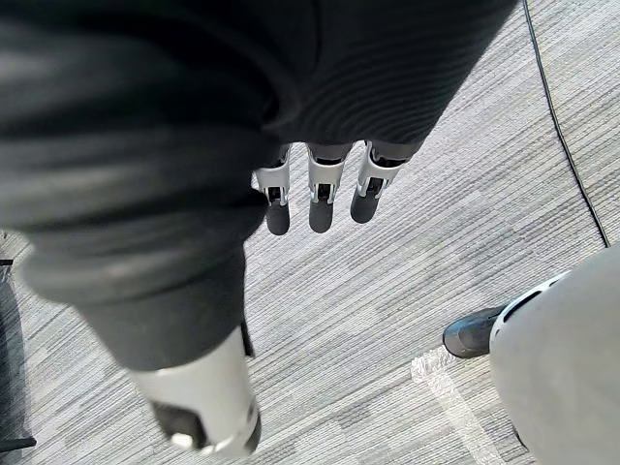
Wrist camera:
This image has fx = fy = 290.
<question>I'd like the distance from the camera to pixel (514,246).</question>
<answer>508 mm</answer>
<question>Estimate how far from the lens pixel (18,378) is.</question>
<answer>971 mm</answer>
<question>Work out how far pixel (77,331) is from the camera's viewpoint.</question>
<answer>893 mm</answer>
<question>For the log: distance between pixel (518,204) and pixel (336,232)?</question>
<answer>328 mm</answer>
